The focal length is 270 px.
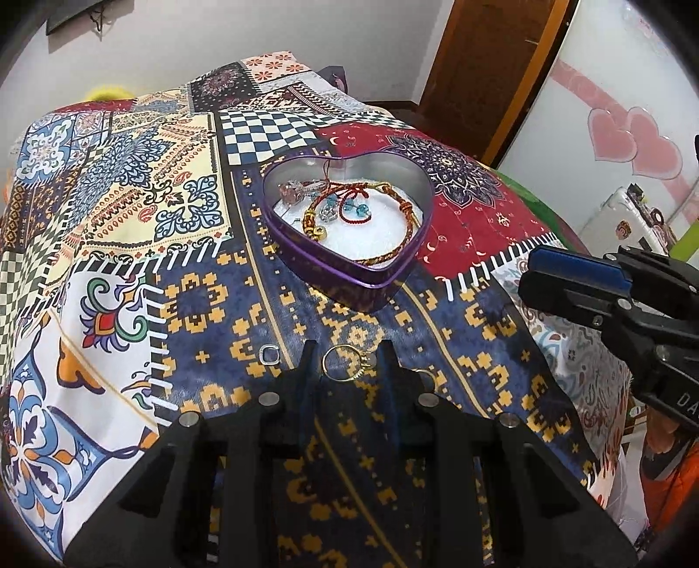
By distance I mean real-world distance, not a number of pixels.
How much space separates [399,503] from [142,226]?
0.218 meters

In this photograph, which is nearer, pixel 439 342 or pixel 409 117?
pixel 439 342

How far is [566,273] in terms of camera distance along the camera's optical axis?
94mm

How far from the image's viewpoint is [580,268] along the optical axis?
9.1 cm

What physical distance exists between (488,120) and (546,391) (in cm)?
172.0

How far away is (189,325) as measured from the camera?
11.9 centimetres

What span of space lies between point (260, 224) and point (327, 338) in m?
0.089

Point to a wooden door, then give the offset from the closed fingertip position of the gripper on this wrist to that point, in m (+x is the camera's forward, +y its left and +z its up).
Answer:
(493, 74), offset (0.927, -0.846, 1.263)

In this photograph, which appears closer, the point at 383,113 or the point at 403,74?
the point at 383,113

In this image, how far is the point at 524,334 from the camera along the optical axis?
0.129 metres

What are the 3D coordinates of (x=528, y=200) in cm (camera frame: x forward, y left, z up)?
(22.7, -18.6, 8.5)

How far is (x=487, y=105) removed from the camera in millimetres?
1211

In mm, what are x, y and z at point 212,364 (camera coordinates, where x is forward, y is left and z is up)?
(110, 65, -39)

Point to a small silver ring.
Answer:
(270, 354)

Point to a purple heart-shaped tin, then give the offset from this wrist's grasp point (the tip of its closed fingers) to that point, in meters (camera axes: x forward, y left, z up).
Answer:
(349, 227), offset (0.012, 0.000, 0.064)

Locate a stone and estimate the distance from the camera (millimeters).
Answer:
(369, 360), 123 millimeters

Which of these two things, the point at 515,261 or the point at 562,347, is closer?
the point at 562,347

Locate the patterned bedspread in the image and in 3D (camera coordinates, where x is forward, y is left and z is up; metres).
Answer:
(130,218), at (0.137, 0.154, 0.045)

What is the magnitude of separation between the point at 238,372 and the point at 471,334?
11.8 cm

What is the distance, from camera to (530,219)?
200mm

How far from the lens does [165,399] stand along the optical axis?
91 millimetres

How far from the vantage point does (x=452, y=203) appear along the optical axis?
18.6 centimetres
